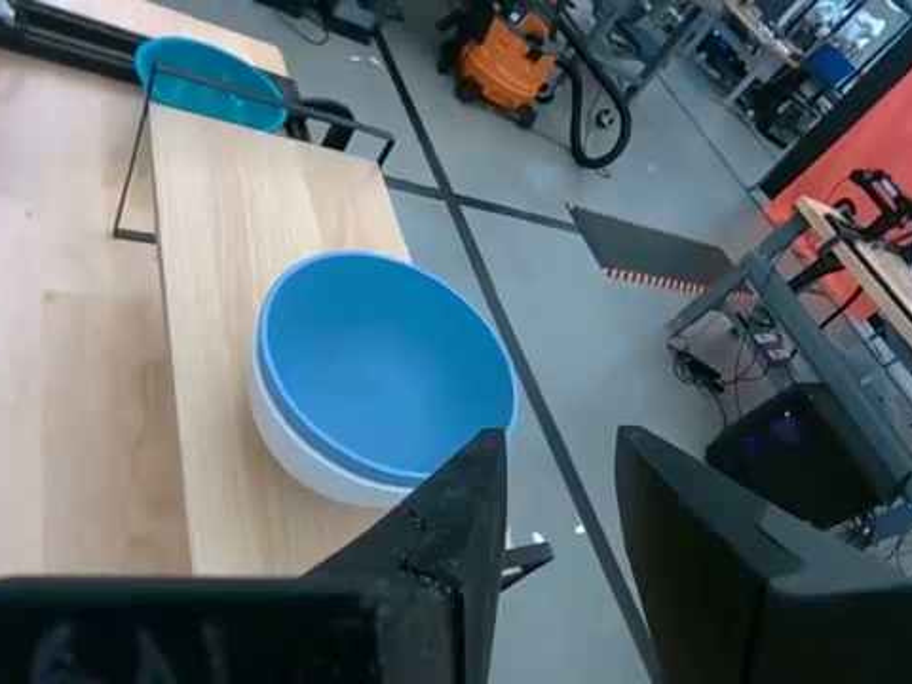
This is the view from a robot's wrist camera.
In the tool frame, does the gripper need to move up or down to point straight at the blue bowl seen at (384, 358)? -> Down.
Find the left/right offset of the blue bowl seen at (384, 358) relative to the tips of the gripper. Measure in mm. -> 83mm left.
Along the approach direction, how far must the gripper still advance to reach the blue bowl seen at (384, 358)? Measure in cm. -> Approx. 25.7cm.
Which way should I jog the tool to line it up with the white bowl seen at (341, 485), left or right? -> Left.
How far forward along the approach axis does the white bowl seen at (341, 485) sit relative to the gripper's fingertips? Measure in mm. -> Approx. 162mm.
